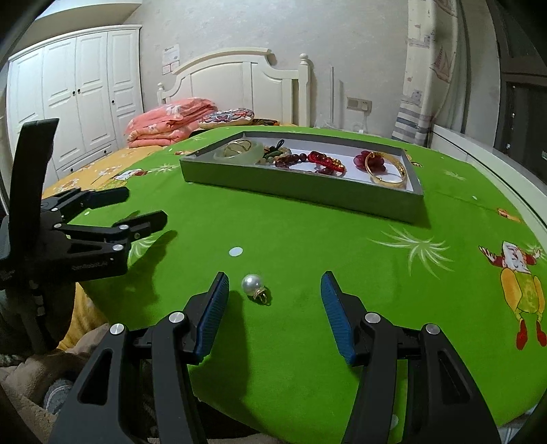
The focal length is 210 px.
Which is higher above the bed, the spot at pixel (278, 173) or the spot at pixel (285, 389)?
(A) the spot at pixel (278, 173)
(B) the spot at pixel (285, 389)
A
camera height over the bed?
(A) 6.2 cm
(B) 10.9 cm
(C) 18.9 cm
B
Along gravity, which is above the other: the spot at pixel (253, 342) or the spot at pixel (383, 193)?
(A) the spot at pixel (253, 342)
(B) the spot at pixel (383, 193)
B
